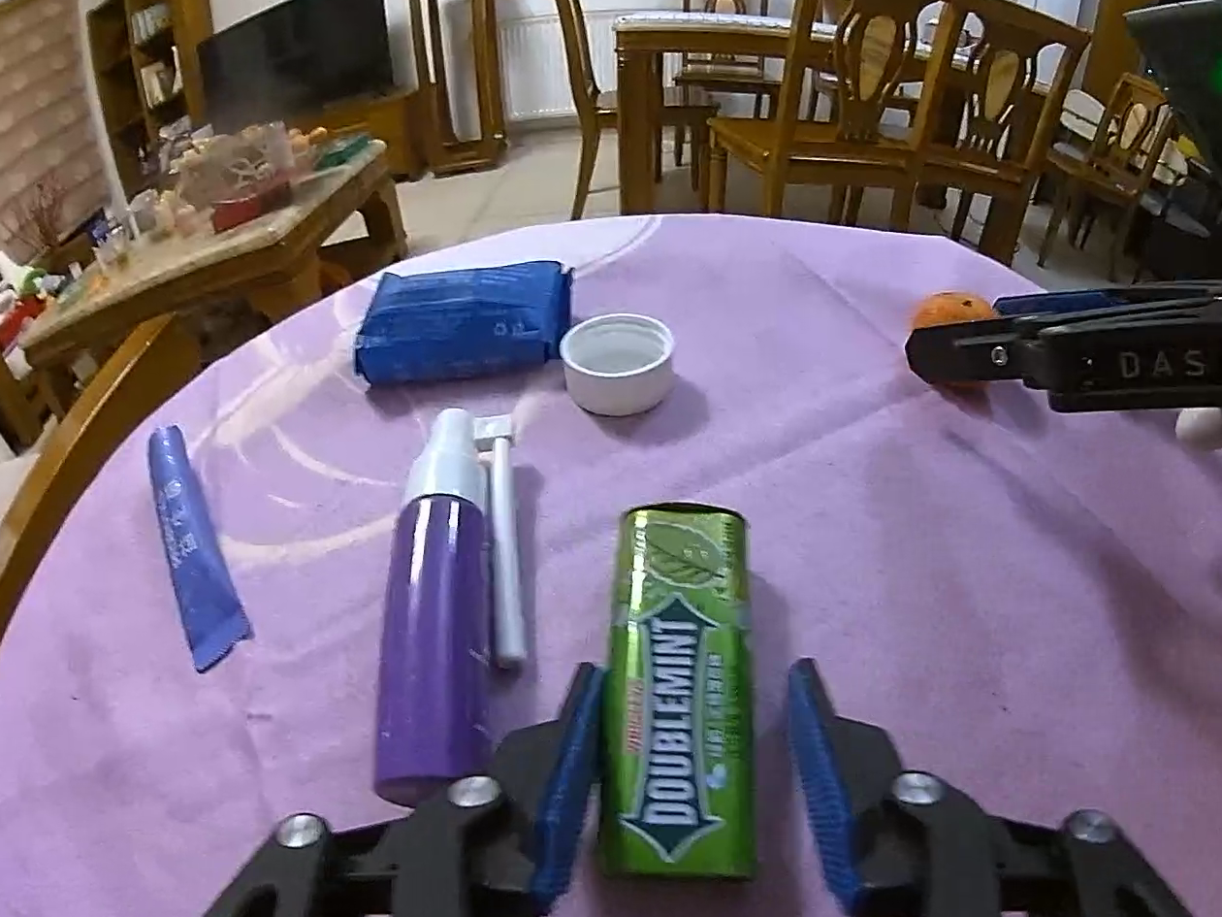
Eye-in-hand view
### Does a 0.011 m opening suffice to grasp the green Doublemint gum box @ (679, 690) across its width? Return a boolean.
False

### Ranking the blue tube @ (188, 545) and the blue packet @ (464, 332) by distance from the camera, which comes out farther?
The blue packet

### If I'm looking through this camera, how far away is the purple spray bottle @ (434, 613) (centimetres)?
11.8 cm

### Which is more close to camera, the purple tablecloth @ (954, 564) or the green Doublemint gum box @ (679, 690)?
The green Doublemint gum box

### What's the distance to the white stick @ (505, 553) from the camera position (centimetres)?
14.6 cm

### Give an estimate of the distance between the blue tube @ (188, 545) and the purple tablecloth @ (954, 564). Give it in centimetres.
23.9 cm

